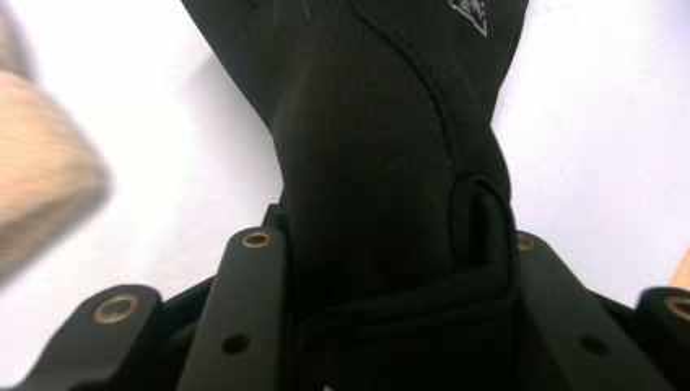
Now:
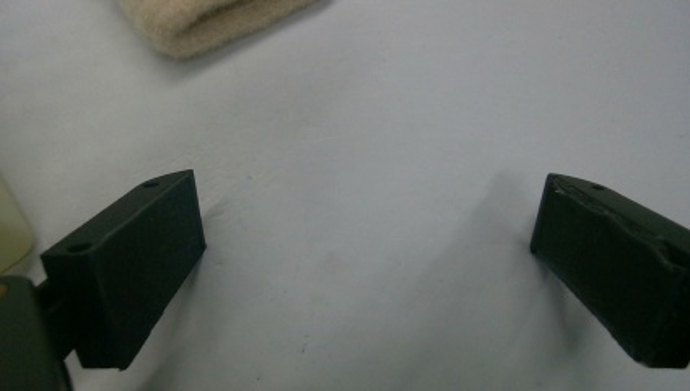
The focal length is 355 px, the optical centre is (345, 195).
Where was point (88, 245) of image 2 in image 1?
on the gripper
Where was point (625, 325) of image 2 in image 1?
on the gripper
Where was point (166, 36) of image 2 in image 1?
out of view
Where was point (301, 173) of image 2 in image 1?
out of view
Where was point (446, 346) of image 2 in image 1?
out of view
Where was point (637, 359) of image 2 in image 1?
on the gripper
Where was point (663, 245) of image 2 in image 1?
on the gripper
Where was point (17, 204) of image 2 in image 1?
out of view
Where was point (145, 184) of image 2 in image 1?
on the gripper
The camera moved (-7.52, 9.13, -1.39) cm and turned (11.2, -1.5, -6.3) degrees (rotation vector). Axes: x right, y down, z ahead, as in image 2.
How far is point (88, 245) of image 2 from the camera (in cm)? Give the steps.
Same point in image 1: it moves with the camera, so can't triangulate
Depth by eye ≈ 5.8 cm
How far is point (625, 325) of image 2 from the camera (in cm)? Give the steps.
Same point in image 1: it moves with the camera, so can't triangulate
Depth by eye ≈ 6.3 cm
